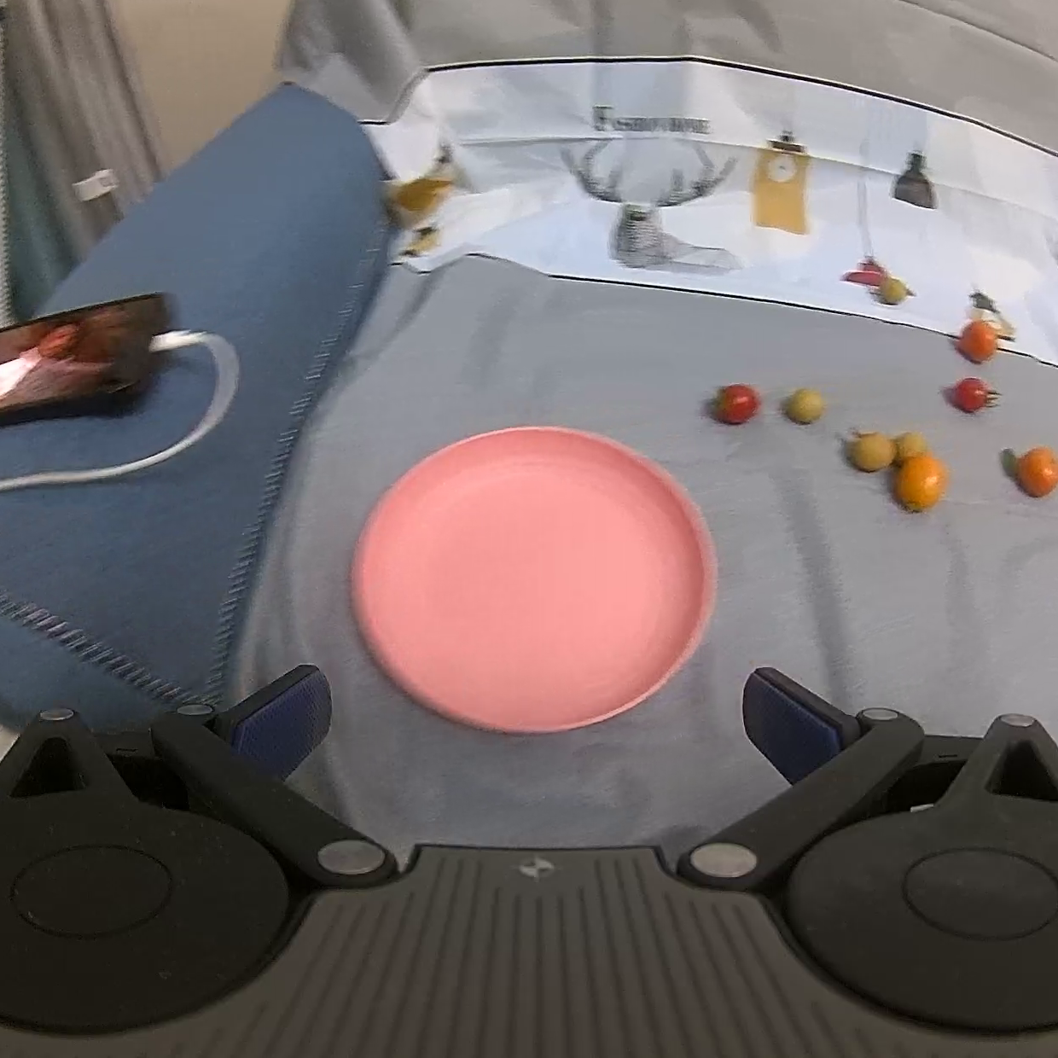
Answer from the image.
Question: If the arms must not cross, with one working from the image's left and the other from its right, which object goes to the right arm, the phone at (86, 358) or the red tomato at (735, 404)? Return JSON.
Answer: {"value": "the red tomato"}

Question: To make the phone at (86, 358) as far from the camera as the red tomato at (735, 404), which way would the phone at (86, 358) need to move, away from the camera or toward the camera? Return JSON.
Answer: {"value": "away from the camera"}

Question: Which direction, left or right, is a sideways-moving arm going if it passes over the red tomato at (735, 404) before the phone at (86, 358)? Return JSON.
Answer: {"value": "left"}

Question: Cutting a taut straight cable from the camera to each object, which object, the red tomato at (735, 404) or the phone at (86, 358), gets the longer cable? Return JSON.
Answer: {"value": "the red tomato"}

